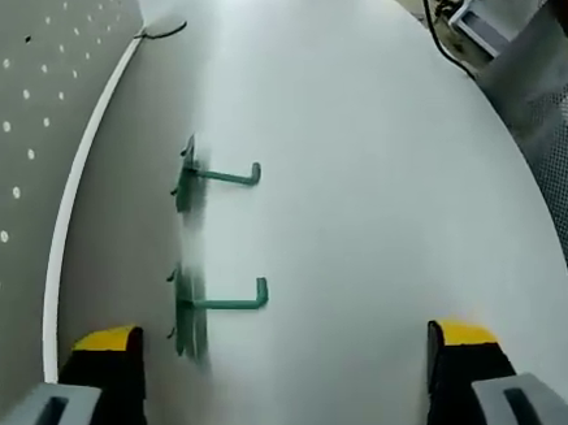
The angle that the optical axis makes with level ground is 64°.
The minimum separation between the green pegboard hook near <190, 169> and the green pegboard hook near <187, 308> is 3.1 centimeters.
